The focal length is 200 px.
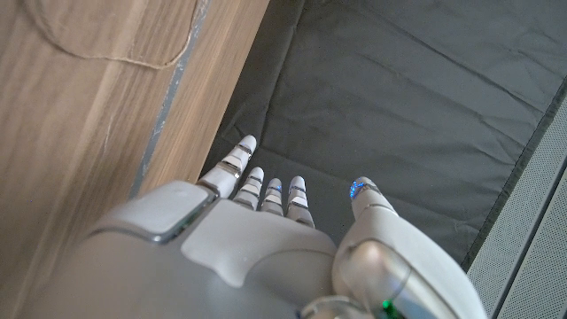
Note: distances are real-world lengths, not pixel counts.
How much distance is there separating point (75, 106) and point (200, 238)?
137 millimetres

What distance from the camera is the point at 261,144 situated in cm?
50.6

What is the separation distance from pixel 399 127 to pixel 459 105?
0.180 meters

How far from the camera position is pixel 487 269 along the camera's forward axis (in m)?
1.089

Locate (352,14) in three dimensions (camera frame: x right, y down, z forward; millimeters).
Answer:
(160, -342, 481)

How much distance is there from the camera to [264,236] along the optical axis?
0.066 metres

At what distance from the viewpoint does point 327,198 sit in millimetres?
549

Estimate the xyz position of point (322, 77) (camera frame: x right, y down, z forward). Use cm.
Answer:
(8.9, -20.6, 49.4)

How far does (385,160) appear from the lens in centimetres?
54.9

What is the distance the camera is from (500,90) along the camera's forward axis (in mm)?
550

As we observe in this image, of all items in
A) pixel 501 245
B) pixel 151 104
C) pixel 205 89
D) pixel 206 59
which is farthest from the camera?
pixel 501 245

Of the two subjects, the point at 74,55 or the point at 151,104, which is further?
the point at 151,104

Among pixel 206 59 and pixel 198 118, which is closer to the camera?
pixel 206 59

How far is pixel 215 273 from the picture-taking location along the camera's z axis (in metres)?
0.054

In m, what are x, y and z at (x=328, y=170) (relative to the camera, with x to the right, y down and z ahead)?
(0.113, 0.010, 0.537)

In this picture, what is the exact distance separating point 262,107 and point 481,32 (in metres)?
0.606

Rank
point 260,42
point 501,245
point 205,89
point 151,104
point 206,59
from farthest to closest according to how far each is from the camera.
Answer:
point 501,245
point 260,42
point 205,89
point 206,59
point 151,104

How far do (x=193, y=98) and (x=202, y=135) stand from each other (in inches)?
4.35

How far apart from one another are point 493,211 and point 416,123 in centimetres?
38.1

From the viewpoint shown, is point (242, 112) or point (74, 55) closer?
point (74, 55)

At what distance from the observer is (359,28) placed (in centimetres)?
48.6

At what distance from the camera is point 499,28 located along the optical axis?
524 millimetres

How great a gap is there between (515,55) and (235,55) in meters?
0.745
